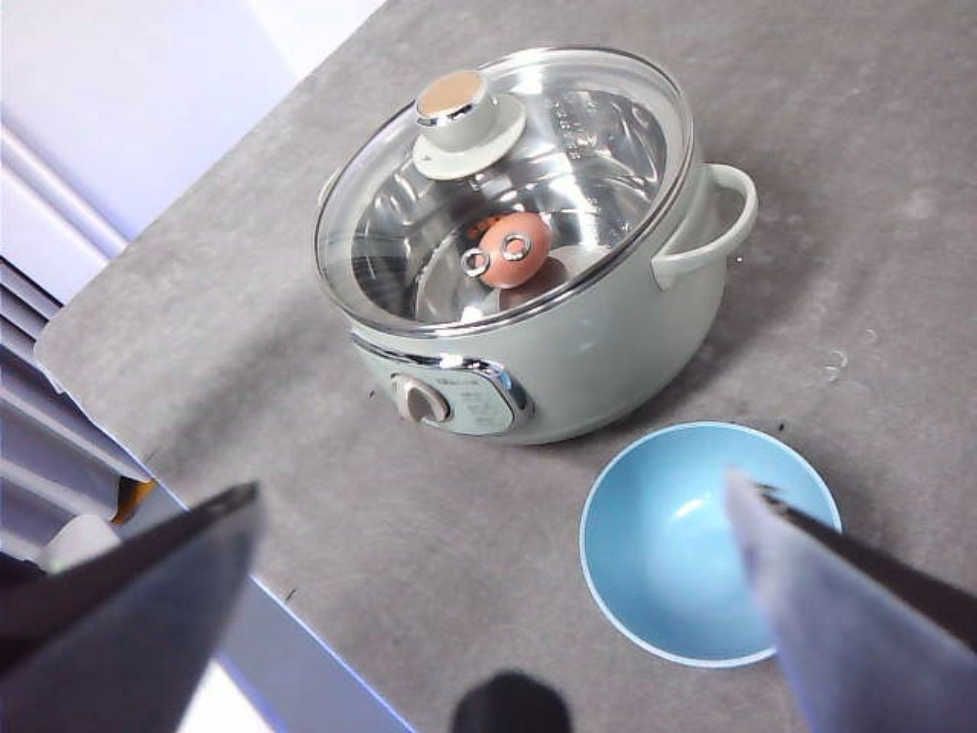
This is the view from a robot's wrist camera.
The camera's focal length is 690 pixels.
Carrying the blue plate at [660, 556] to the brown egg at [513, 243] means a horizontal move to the left in the frame.
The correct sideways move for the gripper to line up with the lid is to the right.
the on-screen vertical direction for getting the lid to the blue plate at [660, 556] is down
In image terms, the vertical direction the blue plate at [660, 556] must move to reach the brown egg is up.
